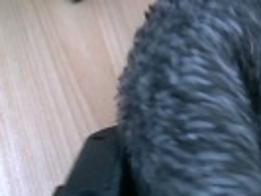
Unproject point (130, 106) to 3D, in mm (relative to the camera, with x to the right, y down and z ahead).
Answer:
(0, 2, 92)

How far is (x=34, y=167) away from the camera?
14.5 centimetres

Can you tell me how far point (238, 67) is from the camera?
0.09 metres

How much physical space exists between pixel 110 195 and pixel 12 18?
0.413 ft

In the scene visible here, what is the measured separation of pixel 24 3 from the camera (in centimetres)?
18.5

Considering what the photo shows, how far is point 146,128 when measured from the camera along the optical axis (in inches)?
3.33

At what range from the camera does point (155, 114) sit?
3.31 inches

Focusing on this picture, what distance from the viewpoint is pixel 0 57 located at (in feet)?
0.56

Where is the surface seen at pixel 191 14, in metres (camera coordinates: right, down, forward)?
(0.013, -0.018, 0.093)

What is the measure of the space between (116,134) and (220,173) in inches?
1.30

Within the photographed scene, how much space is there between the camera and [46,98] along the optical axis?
15.9 centimetres

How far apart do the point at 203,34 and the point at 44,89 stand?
0.09 m

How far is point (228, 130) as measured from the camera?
0.08 meters

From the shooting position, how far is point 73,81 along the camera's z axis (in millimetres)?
162

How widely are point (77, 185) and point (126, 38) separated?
10.2cm

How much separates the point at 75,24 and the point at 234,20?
0.315 ft

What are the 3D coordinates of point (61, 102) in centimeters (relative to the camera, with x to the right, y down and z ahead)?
(-2.4, 0.2, 15.7)
